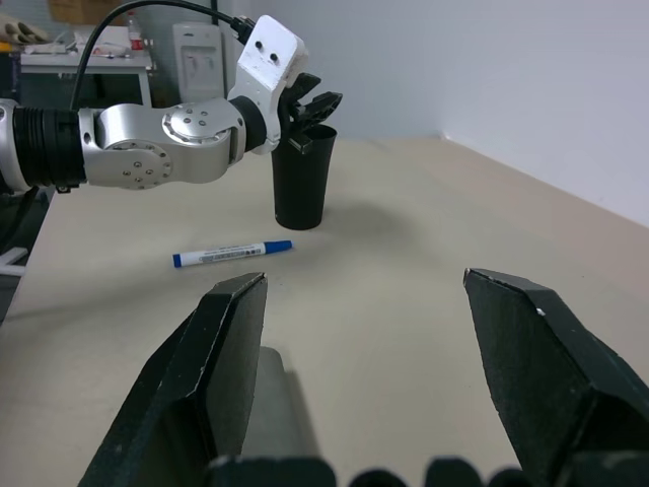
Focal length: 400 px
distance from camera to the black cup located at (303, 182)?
44.1cm
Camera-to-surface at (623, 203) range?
57.1cm
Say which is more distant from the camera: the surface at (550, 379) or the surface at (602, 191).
the surface at (602, 191)
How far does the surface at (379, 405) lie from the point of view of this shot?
25.7cm
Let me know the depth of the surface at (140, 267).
37.9cm
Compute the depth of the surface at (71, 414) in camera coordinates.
24.3cm
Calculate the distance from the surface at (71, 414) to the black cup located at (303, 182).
29.6cm
